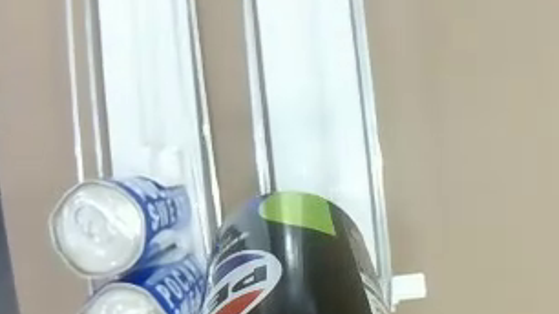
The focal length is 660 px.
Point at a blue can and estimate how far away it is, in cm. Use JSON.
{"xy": [114, 227], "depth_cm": 33.0}
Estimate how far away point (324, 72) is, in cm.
45.4
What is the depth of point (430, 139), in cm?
46.0
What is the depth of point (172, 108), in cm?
46.0
